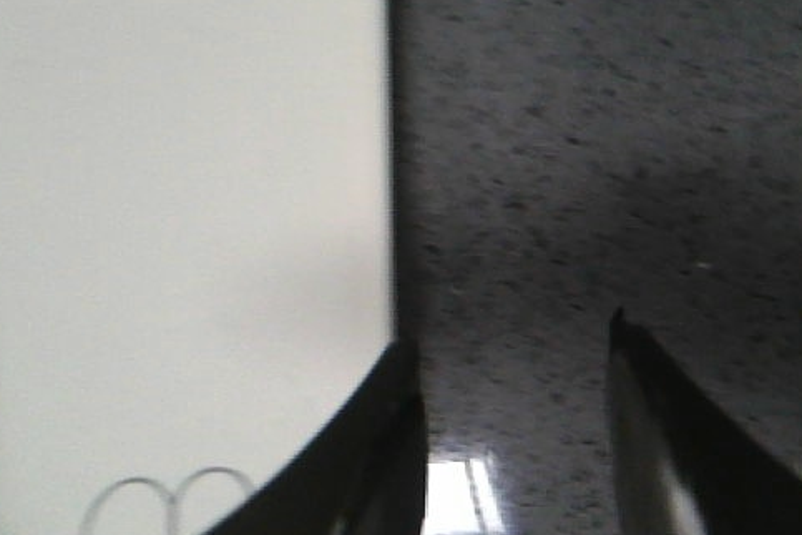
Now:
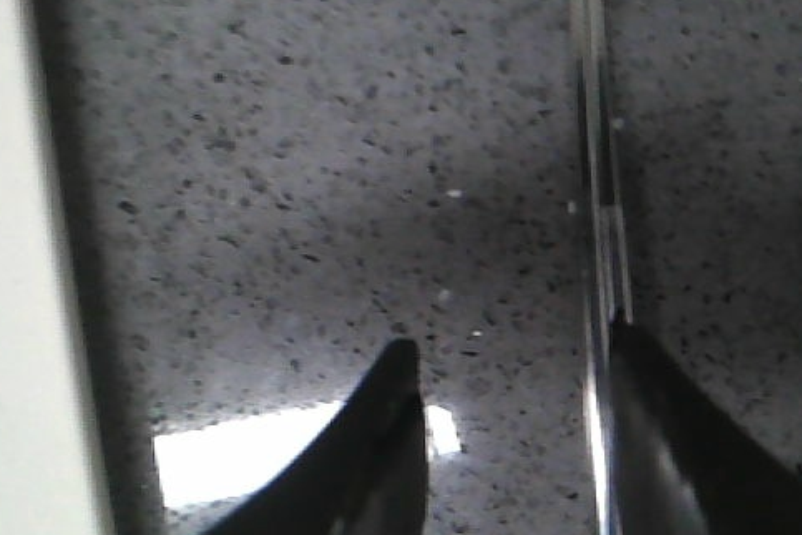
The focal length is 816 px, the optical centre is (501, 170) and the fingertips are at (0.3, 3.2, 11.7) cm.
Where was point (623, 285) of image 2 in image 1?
out of view
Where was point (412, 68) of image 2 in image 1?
[676, 157]
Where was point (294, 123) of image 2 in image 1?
[575, 193]
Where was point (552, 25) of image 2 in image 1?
[799, 132]
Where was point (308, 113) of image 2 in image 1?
[587, 186]
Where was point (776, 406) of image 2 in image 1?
out of view
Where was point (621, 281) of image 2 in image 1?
out of view
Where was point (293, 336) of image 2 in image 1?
[556, 372]
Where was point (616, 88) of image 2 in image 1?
out of view
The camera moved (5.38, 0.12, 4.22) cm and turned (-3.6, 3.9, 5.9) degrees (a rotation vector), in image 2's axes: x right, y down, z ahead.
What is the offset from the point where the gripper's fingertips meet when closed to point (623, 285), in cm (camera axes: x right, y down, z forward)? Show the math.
Same point in image 1: out of view, so can't triangulate
Depth by eye: about 19.0 cm
Right of the camera = (x - centre x) * depth / focal length = (623 - 501) * 19.0 / 816 = 2.8 cm
Down from the camera = (y - centre y) * depth / focal length = (285 - 170) * 19.0 / 816 = 2.7 cm
From the fingertips = (right, down, depth) - fingertips = (2.8, 2.7, 19.0) - (0.3, 3.2, 11.7) = (2.5, -0.5, 7.3) cm
Between the fingers? no
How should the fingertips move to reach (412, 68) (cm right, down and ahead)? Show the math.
Same point in image 1: (676, 157)
Lens distortion: small
Corrected for the turn = (676, 157) rotated by (3.6, -3.9, -5.9) degrees = (614, 91)
Disparity in x = 614 - 412 = 202 px
Pixels from centre = 614 - 501 = 113 px
Depth = (focal length * move right - pixels from centre * move ahead) / disparity = (816 * 5.38 - 113 * 4.22) / 202 = (4390.08 - 476.86) / 202 = 3913.22 / 202 = 19.4 cm
Right of the camera = (x - centre x) * depth / focal length = (412 - 501) * 19.4 / 816 = -2.1 cm
Down from the camera = (y - centre y) * depth / focal length = (68 - 170) * 19.4 / 816 = -2.4 cm
From the fingertips = (right, down, depth) - fingertips = (-2.1, -2.4, 19.4) - (0.3, 3.2, 11.7) = (-2.4, -5.6, 7.7) cm
Between the fingers? no
